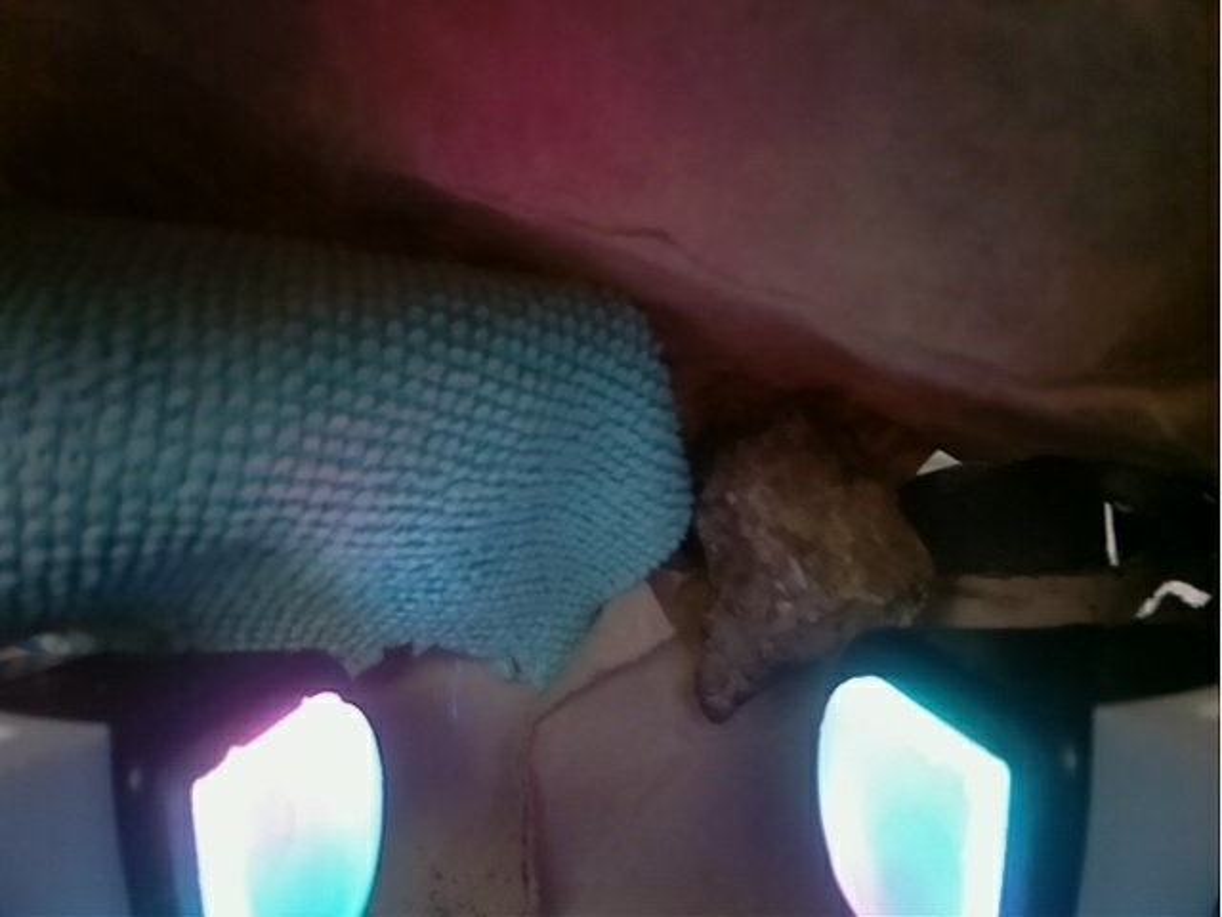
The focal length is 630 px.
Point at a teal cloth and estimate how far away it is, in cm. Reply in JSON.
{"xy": [273, 444], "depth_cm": 5.2}
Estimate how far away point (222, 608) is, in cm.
6.0
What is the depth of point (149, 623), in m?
0.057
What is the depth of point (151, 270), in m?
0.052
